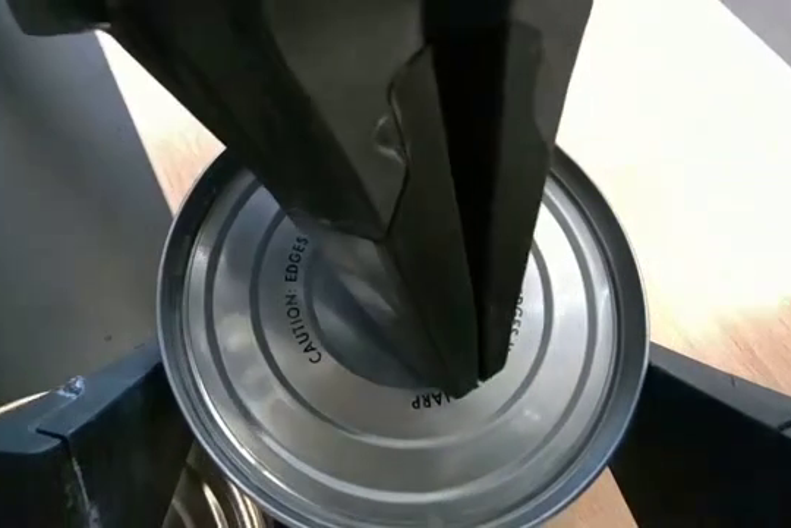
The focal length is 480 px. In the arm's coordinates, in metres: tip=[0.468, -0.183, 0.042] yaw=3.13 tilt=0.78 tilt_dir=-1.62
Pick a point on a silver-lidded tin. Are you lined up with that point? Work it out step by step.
Silver-lidded tin: at (402, 346)
Where the gripper would land if lowered vertically: (400, 346)
Error right in the picture ~ -0.004 m
Error up in the picture ~ -0.009 m
Picture right, in the arm's axes = (cos(yaw), sin(yaw)) = (cos(3.13), sin(3.13)) = (-1.000, 0.012)
Picture up, in the arm's axes = (-sin(yaw), cos(yaw)) = (-0.012, -1.000)
Move = error right * picture right + error up * picture up = -0.004 * (-1.000, 0.012) + (-0.009) * (-0.012, -1.000) = (0.004, 0.009) m
Goal = tip + move = (0.468, -0.183) + (0.004, 0.009) = (0.472, -0.174) m
Distance to move = sqrt(0.004**2 + 0.009**2) = 0.010 m
Lined up (within 0.02 m)? 0.010 < 0.02, so yes
